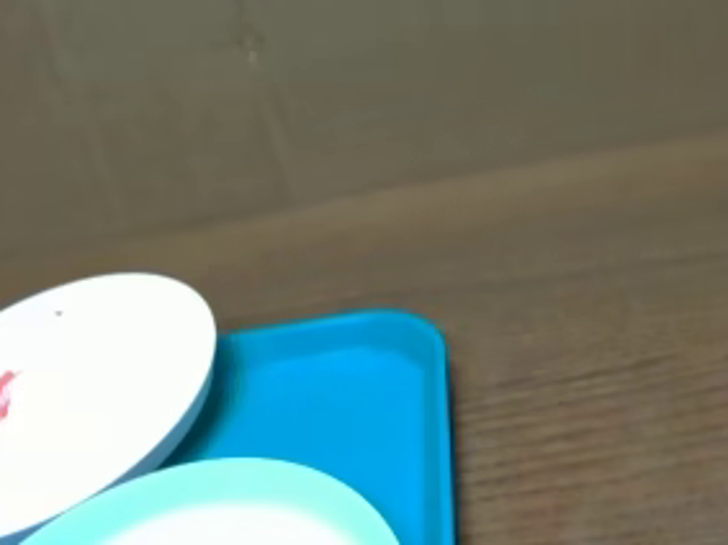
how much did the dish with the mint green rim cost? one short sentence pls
Can't tell its price from a photo.
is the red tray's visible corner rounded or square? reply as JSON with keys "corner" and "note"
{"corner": "rounded", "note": "the tray is blue, not red"}
Which object lies further away from the lens, the spot at pixel [585, 320] or the spot at pixel [484, 140]? Use a full sentence.
In terms of distance to the camera, between the spot at pixel [585, 320] and the spot at pixel [484, 140] the larger belongs to the spot at pixel [484, 140].
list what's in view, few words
two dishes, a tray, wood-look surface
